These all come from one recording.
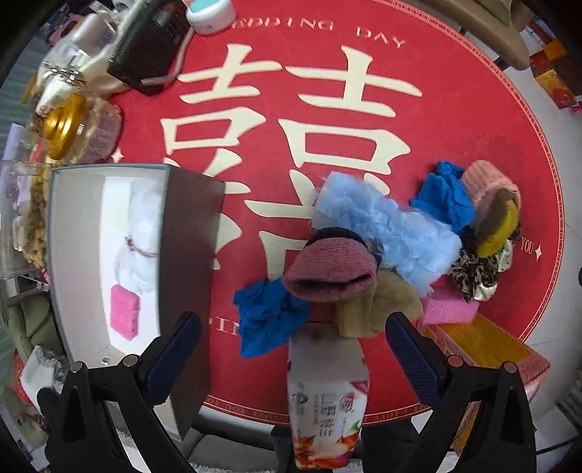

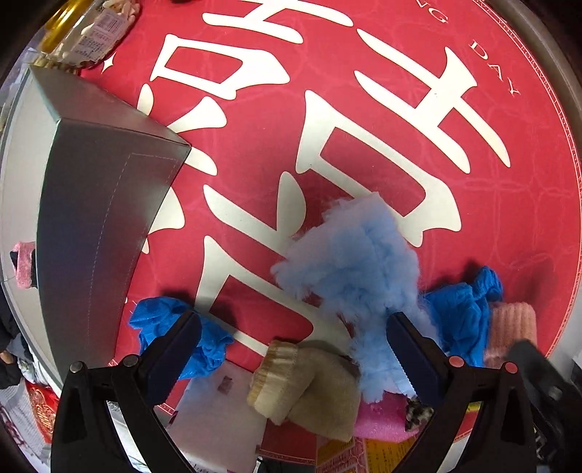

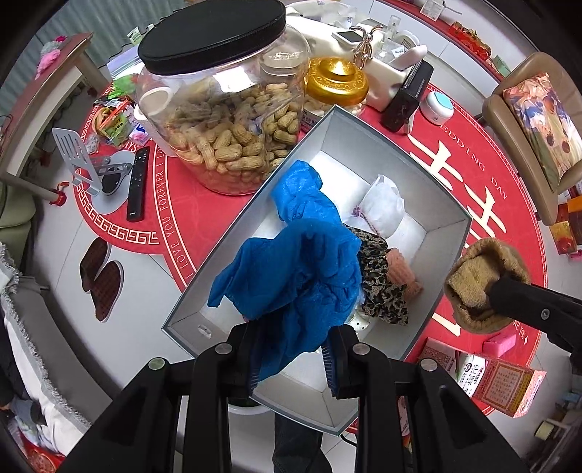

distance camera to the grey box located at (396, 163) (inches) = 8.8
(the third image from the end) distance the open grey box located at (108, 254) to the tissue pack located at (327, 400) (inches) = 12.6
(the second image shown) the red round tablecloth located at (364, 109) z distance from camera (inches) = 4.0
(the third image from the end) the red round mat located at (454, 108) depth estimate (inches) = 6.9
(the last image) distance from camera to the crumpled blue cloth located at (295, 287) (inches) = 3.4
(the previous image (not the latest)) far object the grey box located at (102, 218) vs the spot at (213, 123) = spot at (213, 123)
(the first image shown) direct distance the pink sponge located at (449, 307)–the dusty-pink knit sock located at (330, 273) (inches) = 5.0
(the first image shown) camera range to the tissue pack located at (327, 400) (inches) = 5.3
